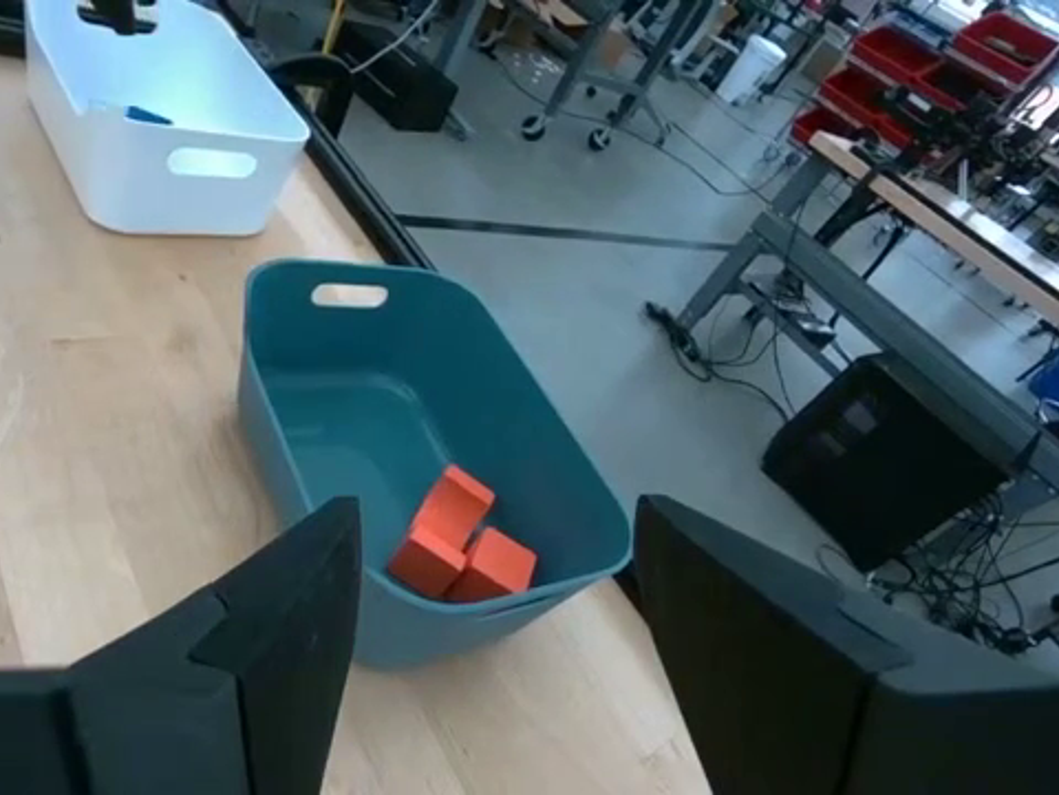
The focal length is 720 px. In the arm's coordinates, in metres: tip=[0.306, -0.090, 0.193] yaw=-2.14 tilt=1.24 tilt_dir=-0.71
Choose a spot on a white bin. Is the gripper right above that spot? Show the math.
White bin: at (186, 175)
Where the gripper would land: below the picture
Gap right in the picture ≈ -0.106 m
Gap up in the picture ≈ 0.343 m
Picture right, in the arm's axes = (cos(yaw), sin(yaw)) = (cos(-2.14), sin(-2.14)) = (-0.539, -0.842)
Picture up, in the arm's axes = (-sin(yaw), cos(yaw)) = (0.842, -0.539)
Move = gap right × picture right + gap up × picture up = -0.106 × (-0.539, -0.842) + 0.343 × (0.842, -0.539) = (0.346, -0.096) m
Goal = tip + move = (0.306, -0.090) + (0.346, -0.096) = (0.652, -0.186) m
Distance to move = √(0.346² + (-0.096)²) = 0.359 m
Lined up (within 0.02 m)? 0.359 ≥ 0.02, so no
